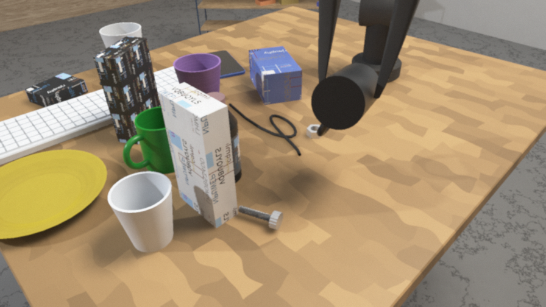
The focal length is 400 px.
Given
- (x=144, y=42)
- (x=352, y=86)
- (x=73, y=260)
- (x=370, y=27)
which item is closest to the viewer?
(x=352, y=86)

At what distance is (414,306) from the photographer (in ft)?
3.911

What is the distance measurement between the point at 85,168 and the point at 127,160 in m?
0.092

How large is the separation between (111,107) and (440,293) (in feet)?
3.589

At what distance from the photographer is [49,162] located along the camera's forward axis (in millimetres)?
632

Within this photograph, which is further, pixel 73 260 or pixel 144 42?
pixel 144 42

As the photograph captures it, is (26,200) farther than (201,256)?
Yes

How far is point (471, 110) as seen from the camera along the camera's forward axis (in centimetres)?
76.4

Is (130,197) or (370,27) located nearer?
(130,197)

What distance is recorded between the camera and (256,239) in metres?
0.510

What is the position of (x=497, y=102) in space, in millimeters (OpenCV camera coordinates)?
(447, -102, 789)

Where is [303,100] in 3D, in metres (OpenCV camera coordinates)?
(0.063, -0.109, 0.810)

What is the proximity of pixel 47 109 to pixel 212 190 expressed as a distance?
478mm

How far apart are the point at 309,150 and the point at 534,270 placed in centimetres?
107.5

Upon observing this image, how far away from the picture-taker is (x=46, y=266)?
481mm

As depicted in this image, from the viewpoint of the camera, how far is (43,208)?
1.831 ft

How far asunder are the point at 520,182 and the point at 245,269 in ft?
5.174

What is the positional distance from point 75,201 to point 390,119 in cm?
54.8

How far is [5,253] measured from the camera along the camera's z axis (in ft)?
1.638

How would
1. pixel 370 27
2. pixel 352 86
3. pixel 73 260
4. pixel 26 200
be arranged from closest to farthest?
pixel 352 86 → pixel 73 260 → pixel 26 200 → pixel 370 27

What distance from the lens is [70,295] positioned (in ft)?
1.470

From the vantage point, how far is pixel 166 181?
1.595 ft

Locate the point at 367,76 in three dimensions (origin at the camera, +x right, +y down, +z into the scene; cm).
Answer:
(11.9, -9.7, 50.1)
